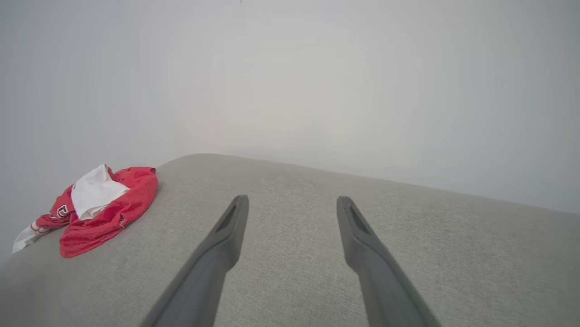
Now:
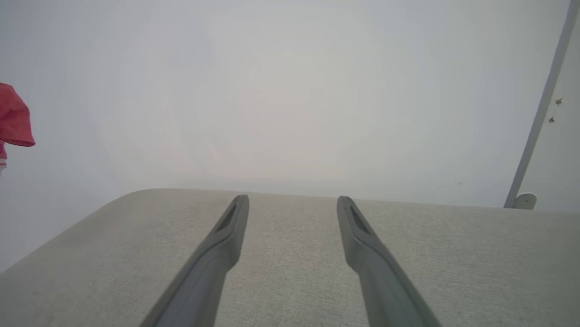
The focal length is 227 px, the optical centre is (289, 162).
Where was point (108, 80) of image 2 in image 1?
[174, 43]
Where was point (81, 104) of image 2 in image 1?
[147, 65]
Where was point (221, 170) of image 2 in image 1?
[274, 142]
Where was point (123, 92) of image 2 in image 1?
[187, 56]
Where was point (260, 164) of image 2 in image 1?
[315, 139]
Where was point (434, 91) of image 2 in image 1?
[538, 75]
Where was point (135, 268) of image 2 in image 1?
[201, 224]
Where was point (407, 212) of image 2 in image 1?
[490, 208]
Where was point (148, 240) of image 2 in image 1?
[212, 200]
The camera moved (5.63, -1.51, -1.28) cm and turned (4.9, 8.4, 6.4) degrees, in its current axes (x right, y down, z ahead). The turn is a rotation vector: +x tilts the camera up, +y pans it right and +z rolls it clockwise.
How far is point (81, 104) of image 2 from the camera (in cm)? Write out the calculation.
Match in image 1: (147, 65)
Lens distortion: too large to triangulate
Depth by eye ≈ 71.3 cm
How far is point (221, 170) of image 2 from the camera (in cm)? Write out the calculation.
Match in image 1: (274, 142)
Lens distortion: small
Without the rotation = (274, 142) rotated by (-4.9, -8.4, -6.4) degrees = (239, 165)
Disparity in x = 239 - 221 = 18 px
Pixels from centre = 239 - 289 = -50 px
Depth = (focal length * move right - pixels from centre * move ahead) / disparity = (227 * 5.63 - (-50) * (-1.28)) / 18 = (1278.01 - 64) / 18 = 1214.01 / 18 = 67.4 cm
